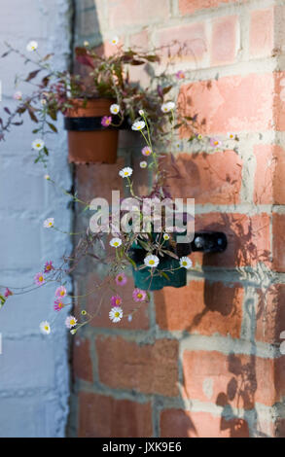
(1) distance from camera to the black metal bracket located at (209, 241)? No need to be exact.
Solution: approximately 108cm
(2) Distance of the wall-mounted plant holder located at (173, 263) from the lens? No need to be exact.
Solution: approximately 106cm
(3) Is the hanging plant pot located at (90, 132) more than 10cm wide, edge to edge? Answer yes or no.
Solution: no
